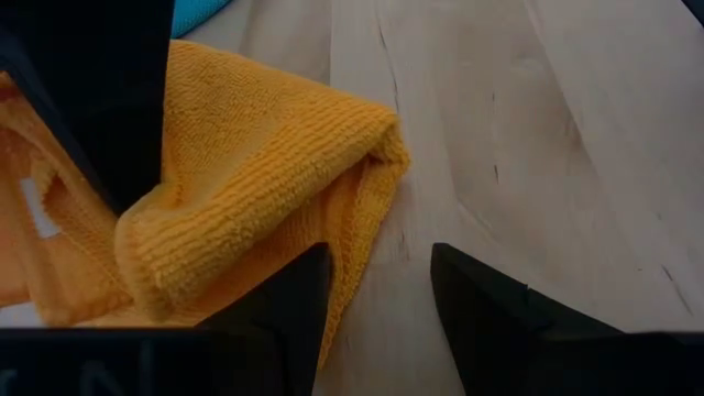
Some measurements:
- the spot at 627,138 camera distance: 12.5 cm.
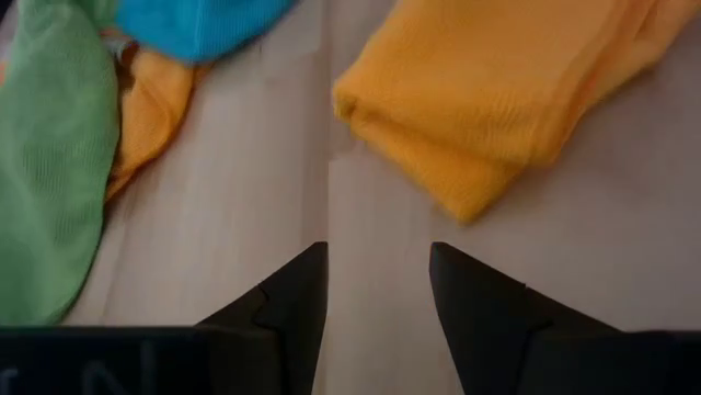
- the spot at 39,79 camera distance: 22.3 cm.
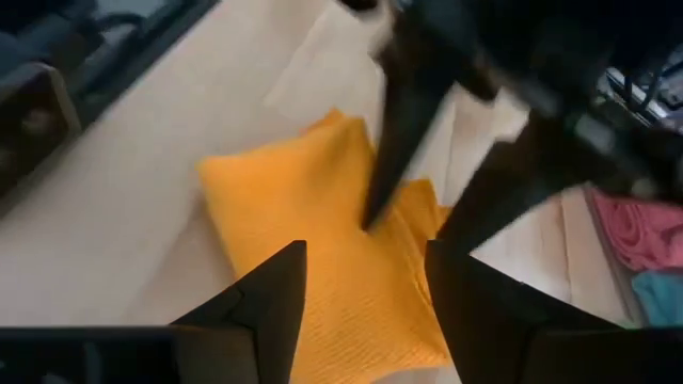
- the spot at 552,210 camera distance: 31.1 cm.
